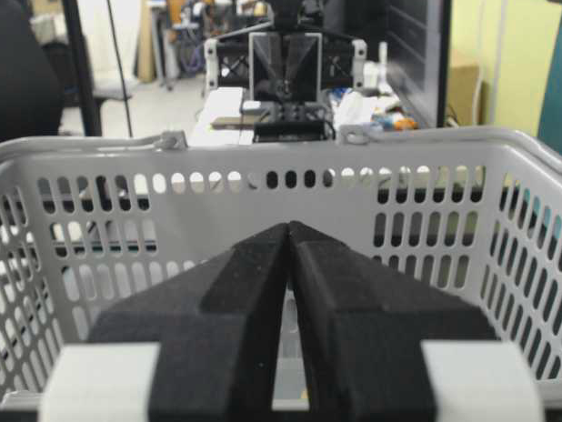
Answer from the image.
> Which lies at the greater depth: pixel (395, 204) or pixel (422, 303)?
pixel (395, 204)
> What depth does the camera see pixel (369, 308) at? A rough figure will do.
87 mm
> Please give distance of pixel (241, 206) from pixel (369, 308). A rough figure will do.
395 mm
> Give me the depth of pixel (97, 11). A rough figure will do.
3835 mm
> Judge whether pixel (207, 197) lies more than 300 mm away from the camera. Write 1 for yes and 0 for no.
1
> what depth is pixel (173, 142) at
A rough figure will do.
455 mm
> How far is pixel (241, 206) from me, looking through this camera? A rough figure will do.
479 mm
